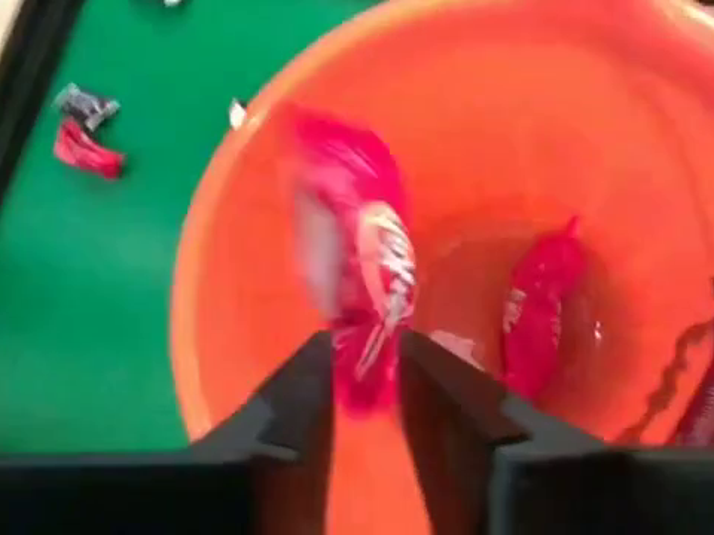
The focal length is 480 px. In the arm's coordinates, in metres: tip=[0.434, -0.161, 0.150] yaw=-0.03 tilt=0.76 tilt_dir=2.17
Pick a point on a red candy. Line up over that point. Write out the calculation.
Red candy: pixel (357, 275)
Going straight down, the gripper lands at: (383, 351)
Gap right in the picture ≈ -0.005 m
Gap up in the picture ≈ 0.017 m
Picture right, in the arm's axes = (cos(yaw), sin(yaw)) = (cos(-0.03), sin(-0.03)) = (1.000, -0.030)
Picture up, in the arm's axes = (-sin(yaw), cos(yaw)) = (0.030, 1.000)
Move = gap right * picture right + gap up * picture up = -0.005 * (1.000, -0.030) + 0.017 * (0.030, 1.000) = (-0.004, 0.017) m
Target = tip + move = (0.434, -0.161) + (-0.004, 0.017) = (0.430, -0.144) m
Length of the move = sqrt((-0.004)^2 + 0.017^2) = 0.017 m
Lined up before the move (within 0.02 m)? 0.017 < 0.02, so yes
